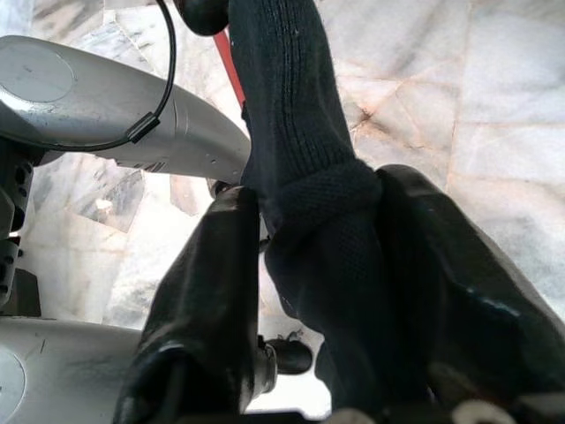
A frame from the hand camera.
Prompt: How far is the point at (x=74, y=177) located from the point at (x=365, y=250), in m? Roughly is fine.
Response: about 1.34 meters

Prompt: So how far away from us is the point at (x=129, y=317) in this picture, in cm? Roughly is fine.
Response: about 98 centimeters

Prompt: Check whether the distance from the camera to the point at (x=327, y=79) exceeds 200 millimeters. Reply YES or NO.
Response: NO

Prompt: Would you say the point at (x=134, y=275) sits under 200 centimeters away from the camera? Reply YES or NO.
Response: YES

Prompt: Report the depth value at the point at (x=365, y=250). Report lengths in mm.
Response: about 73 millimeters

